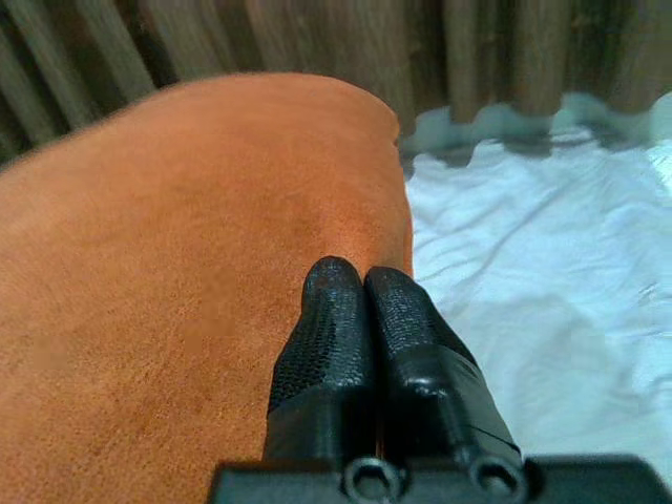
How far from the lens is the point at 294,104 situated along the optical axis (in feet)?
0.777

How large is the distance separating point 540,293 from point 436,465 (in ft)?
1.738

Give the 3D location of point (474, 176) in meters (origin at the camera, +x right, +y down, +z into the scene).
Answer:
(0.261, -0.137, 0.804)

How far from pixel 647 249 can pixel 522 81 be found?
35.7 centimetres

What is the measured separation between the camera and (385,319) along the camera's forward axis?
0.233 ft

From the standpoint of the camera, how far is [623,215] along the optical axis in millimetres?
612

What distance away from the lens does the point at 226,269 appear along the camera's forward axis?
0.121m

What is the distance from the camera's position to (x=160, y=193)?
152mm

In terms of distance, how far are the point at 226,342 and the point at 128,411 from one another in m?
0.026

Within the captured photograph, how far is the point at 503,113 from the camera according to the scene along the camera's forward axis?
856 mm

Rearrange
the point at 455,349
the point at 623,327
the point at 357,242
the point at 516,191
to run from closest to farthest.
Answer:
the point at 455,349 → the point at 357,242 → the point at 623,327 → the point at 516,191

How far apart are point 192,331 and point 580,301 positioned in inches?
19.99

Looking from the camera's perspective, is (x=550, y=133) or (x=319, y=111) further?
(x=550, y=133)

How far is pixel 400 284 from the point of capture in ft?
0.264

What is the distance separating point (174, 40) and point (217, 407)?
2.891 ft

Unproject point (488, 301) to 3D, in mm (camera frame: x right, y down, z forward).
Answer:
(191, 65, 533)

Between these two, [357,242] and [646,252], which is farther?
[646,252]

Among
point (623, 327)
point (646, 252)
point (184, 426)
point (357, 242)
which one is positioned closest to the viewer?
point (184, 426)

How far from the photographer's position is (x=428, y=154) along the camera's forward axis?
910mm

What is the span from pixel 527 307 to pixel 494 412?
1.629ft

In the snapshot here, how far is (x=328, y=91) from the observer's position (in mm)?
268

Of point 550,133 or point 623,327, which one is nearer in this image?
point 623,327

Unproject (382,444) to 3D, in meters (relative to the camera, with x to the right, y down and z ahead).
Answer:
(0.007, 0.029, 0.064)
